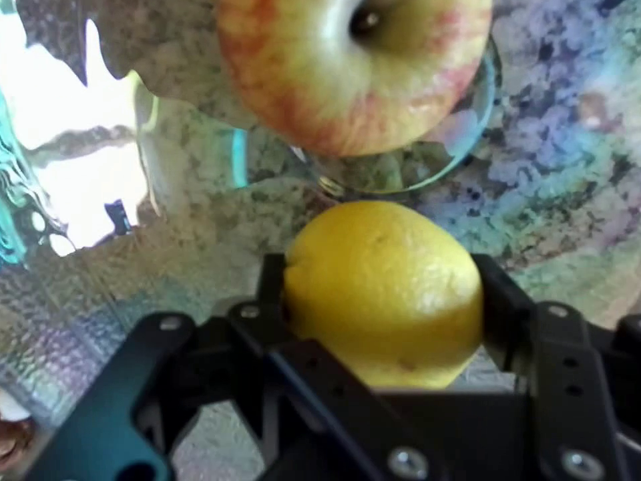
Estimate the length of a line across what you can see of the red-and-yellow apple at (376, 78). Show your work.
Real size ≈ 7.1 cm
Edges: (230, 78), (472, 78)
Size in pixels = 472 − 230 = 242 px
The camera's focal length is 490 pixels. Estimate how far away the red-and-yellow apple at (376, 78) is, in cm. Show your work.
Distance from the camera = focal length × real size / size in pixels = 490 × 7.1 / 242 = 14.4 cm
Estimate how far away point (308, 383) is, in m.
0.09
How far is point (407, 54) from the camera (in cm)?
13.4
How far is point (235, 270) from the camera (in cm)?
24.1
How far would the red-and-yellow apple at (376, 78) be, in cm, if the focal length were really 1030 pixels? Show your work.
Distance from the camera = focal length × real size / size in pixels = 1030 × 7.1 / 242 = 30.2 cm
